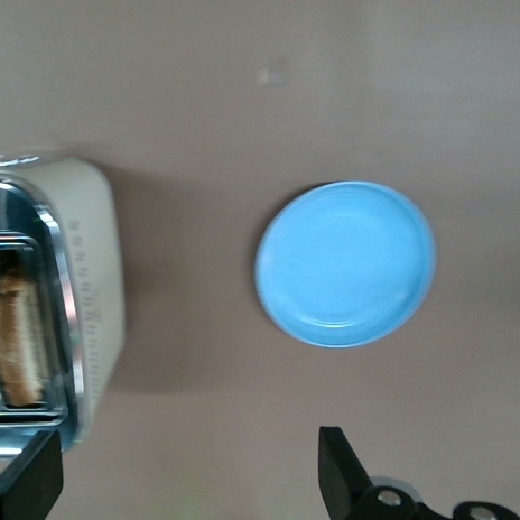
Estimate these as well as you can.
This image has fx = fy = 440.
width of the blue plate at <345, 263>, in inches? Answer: Something like 8.1 in.
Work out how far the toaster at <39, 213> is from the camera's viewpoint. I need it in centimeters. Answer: The camera is 30.9 cm from the toaster at <39, 213>.
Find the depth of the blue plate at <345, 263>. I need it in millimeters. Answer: Roughly 507 mm.
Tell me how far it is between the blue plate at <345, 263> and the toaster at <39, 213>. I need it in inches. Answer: It comes to 13.4 in.
